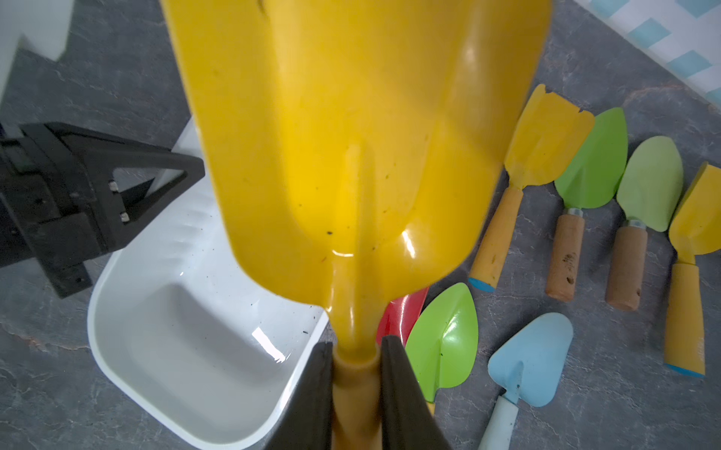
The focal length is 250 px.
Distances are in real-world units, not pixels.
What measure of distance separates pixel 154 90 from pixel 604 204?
502 mm

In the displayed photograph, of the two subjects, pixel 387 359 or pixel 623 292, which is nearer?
pixel 387 359

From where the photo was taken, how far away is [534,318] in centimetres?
27.3

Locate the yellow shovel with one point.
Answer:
(351,136)

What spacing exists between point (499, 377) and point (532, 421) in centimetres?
5.9

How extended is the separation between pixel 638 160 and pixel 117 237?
48.6 cm

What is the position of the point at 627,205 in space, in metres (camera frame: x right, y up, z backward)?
(0.300, 0.015, -0.278)

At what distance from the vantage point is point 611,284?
25.4 centimetres

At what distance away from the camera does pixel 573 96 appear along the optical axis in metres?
0.289

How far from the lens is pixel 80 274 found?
0.449ft

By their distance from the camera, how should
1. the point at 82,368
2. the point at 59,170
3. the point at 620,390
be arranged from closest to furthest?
the point at 59,170 < the point at 82,368 < the point at 620,390

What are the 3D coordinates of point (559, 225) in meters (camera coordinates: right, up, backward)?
(0.215, -0.006, -0.265)

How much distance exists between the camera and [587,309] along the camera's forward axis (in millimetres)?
277

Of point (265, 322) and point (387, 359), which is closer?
point (387, 359)

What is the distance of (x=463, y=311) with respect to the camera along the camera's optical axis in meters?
0.254

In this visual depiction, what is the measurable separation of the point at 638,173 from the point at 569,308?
16.1 centimetres

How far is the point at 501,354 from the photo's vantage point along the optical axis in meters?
0.260

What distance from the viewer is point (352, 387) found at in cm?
7.2
